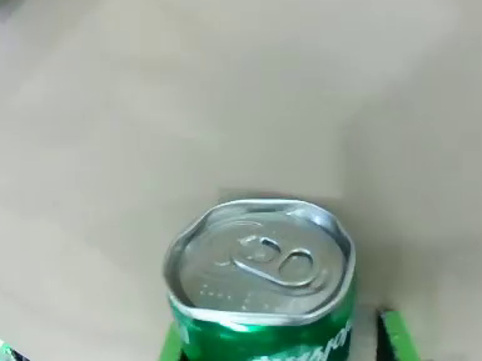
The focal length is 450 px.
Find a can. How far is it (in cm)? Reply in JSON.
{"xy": [259, 272], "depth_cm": 10.6}
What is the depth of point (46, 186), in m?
0.165
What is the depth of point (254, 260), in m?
0.109
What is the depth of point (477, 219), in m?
0.128
